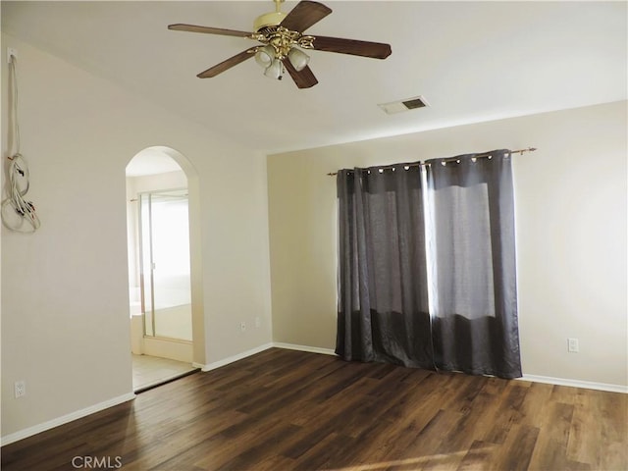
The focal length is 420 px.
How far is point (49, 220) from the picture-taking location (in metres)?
3.11

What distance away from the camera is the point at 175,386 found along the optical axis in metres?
3.96

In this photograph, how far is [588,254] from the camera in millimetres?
3611

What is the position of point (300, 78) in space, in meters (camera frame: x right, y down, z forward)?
(-0.08, -0.93, 2.48)

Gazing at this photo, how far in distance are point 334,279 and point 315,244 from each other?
473 mm

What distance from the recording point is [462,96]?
11.4 feet

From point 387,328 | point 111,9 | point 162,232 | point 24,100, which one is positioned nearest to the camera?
point 111,9

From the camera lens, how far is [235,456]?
2.63 metres

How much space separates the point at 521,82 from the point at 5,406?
4.35 meters

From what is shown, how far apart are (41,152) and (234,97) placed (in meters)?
1.57

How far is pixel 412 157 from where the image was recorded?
444 cm

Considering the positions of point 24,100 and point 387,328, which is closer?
point 24,100

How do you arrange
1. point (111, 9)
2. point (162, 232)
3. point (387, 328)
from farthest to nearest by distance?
point (162, 232) > point (387, 328) > point (111, 9)

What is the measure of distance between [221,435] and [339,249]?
2.38 metres

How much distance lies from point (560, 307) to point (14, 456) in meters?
4.29

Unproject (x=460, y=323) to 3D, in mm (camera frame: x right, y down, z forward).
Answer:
(1430, 856, 4086)

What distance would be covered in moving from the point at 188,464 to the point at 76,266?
68.8 inches

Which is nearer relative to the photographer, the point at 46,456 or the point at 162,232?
the point at 46,456

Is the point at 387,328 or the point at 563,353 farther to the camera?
the point at 387,328

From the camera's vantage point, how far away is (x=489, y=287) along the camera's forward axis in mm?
3947

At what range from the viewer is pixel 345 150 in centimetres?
487

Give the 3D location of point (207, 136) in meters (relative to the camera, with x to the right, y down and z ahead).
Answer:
(-1.15, -1.07, 4.54)

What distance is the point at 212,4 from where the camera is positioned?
2.38 meters
